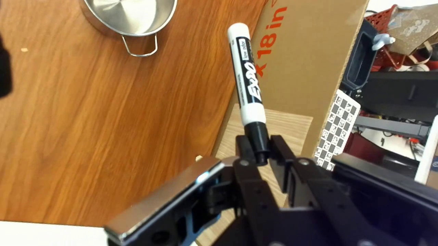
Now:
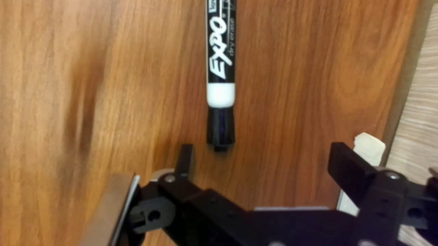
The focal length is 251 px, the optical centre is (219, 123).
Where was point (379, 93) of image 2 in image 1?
[209, 138]
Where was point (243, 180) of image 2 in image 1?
[139, 174]
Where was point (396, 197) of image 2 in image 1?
on the gripper
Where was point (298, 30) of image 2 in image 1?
[175, 106]
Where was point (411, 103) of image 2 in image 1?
[221, 144]
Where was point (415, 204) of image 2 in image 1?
on the gripper
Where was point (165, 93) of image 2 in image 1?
[106, 127]
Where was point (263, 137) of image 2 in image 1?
[152, 153]
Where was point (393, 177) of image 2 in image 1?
on the gripper
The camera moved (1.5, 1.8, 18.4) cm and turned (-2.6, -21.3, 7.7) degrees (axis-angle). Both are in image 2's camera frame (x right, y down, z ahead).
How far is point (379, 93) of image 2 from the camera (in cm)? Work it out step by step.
Match in image 1: (209, 138)
Lens distortion: small
Without the rotation = (209, 138) rotated by (2.6, 21.3, -7.7) degrees = (307, 122)
Shift in x = 307 - 379 = -72 px
Pixels from centre = 307 - 219 = 88 px
Depth = (focal length × move right - pixels from centre × move ahead) / shift = (251 × 1.5 - 88 × 18.4) / (-72) = (376.5 - 1619.2) / (-72) = -1242.7 / (-72) = 17.3 cm
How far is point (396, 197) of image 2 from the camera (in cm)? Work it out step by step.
Match in image 1: it moves with the camera, so can't triangulate
Depth ≈ 9.1 cm
